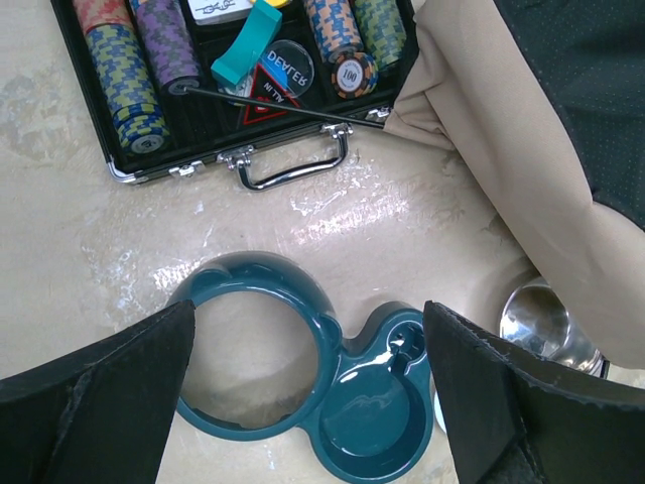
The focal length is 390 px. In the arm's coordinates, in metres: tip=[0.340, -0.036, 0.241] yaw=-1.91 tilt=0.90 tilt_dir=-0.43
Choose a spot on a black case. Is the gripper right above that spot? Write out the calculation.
Black case: pixel (207, 133)
Where the gripper would land: (291, 288)
Error right in the picture ≈ -0.073 m
Error up in the picture ≈ 0.133 m
Picture right, in the arm's axes = (cos(yaw), sin(yaw)) = (cos(-1.91), sin(-1.91)) = (-0.333, -0.943)
Picture up, in the arm's axes = (-sin(yaw), cos(yaw)) = (0.943, -0.333)
Move = error right * picture right + error up * picture up = -0.073 * (-0.333, -0.943) + 0.133 * (0.943, -0.333) = (0.150, 0.025) m
Target = tip + move = (0.340, -0.036) + (0.150, 0.025) = (0.490, -0.011) m
Length of the move = sqrt(0.150^2 + 0.025^2) = 0.152 m
Lined up (within 0.02 m)? 0.152 >= 0.02, so no
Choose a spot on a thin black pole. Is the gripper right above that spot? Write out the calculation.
Thin black pole: pixel (326, 116)
Where the gripper would land: (291, 288)
Error right in the picture ≈ 0.029 m
Error up in the picture ≈ 0.147 m
Picture right, in the arm's axes = (cos(yaw), sin(yaw)) = (cos(-1.91), sin(-1.91)) = (-0.333, -0.943)
Picture up, in the arm's axes = (-sin(yaw), cos(yaw)) = (0.943, -0.333)
Move = error right * picture right + error up * picture up = 0.029 * (-0.333, -0.943) + 0.147 * (0.943, -0.333) = (0.129, -0.076) m
Target = tip + move = (0.340, -0.036) + (0.129, -0.076) = (0.469, -0.112) m
Length of the move = sqrt(0.129^2 + (-0.076)^2) = 0.150 m
Lined up (within 0.02 m)? 0.150 >= 0.02, so no
